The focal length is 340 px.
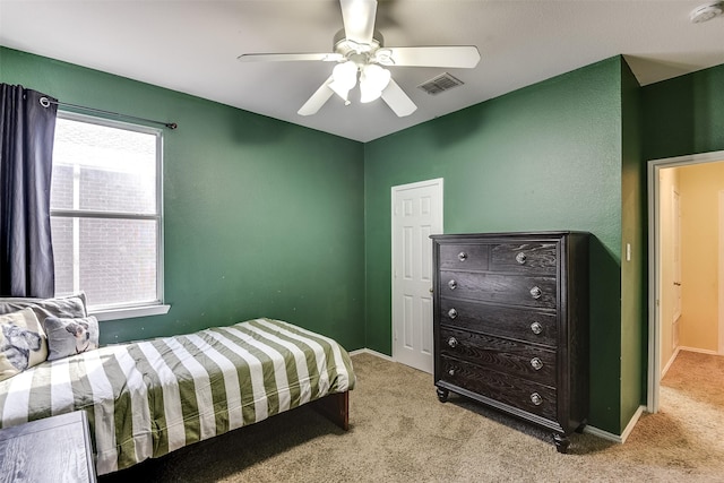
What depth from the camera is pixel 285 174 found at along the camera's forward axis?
11.8 feet

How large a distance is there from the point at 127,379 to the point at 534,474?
7.60 feet

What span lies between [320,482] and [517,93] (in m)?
3.15

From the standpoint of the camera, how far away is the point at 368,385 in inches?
127

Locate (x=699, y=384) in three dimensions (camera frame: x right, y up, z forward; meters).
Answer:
(3.15, -1.33, 3.20)

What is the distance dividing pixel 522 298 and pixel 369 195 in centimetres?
234

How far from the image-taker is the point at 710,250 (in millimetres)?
4000

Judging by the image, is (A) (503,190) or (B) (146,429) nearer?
(B) (146,429)

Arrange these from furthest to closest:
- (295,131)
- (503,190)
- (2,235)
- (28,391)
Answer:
(295,131) → (503,190) → (2,235) → (28,391)

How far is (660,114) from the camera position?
266 centimetres

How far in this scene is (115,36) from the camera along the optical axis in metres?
2.12

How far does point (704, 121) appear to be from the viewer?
2.46m

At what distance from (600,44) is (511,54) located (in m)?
0.52

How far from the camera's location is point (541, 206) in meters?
2.73

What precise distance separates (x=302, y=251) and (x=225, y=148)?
49.9 inches

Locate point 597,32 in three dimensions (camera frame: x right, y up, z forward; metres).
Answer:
(1.41, 1.26, 2.06)

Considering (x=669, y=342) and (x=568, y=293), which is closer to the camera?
(x=568, y=293)

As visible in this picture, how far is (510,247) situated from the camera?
242cm

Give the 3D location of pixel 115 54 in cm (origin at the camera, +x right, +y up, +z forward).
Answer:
(-166, 126, 232)

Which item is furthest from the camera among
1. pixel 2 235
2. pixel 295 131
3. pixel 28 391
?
pixel 295 131

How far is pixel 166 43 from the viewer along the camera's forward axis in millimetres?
2186

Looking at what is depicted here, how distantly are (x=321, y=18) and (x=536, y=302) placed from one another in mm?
2204

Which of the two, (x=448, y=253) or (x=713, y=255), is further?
(x=713, y=255)
